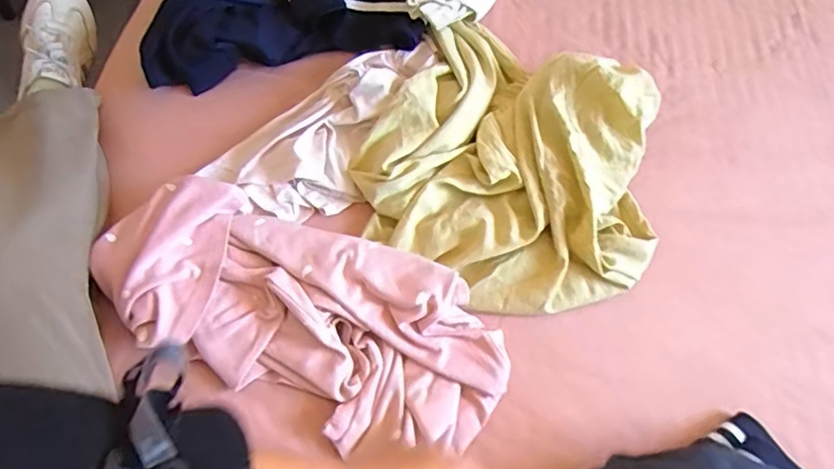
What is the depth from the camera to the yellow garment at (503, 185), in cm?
60.5
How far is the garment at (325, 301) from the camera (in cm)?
52.9
